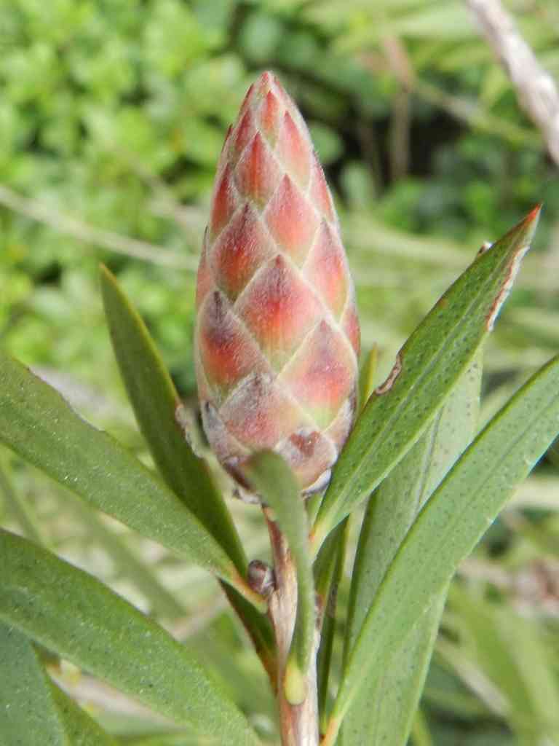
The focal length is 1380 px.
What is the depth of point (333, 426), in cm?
9.3
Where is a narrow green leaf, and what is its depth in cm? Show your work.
Pixel: (175, 446)
Opposite edges: (100, 273), (274, 664)
Span in the image = √((274 − 100)² + (664 − 273)²) = 428 px
Actual span ≈ 3.2 cm
Distance from the camera = focal length × actual span / span in the image = 1380 × 3.2 / 428 = 10.3 cm
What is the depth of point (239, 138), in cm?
8.9
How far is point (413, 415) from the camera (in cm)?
9.1
